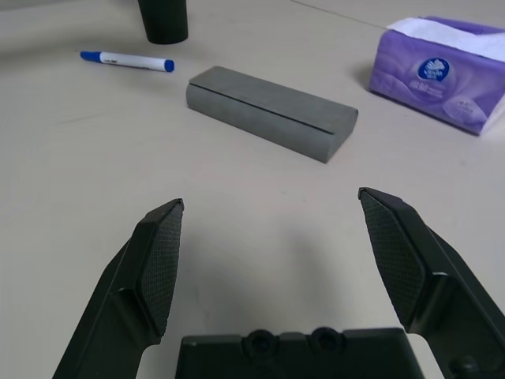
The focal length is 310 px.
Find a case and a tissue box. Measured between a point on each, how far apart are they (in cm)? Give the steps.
Case: at (272, 109), depth ≈ 27.1 cm
Tissue box: at (442, 70), depth ≈ 28.0 cm
Gap across the image ≈ 16.1 cm
Depth gap = 28.0 − 27.1 = 0.9 cm
Distance = √(gap across the image² + depth gap²) = √(16.1² + 0.9²) = 16.1 cm
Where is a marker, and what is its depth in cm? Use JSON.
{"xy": [125, 61], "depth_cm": 39.4}
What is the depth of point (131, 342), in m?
0.09
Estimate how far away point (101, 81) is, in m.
0.37
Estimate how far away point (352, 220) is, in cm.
21.8
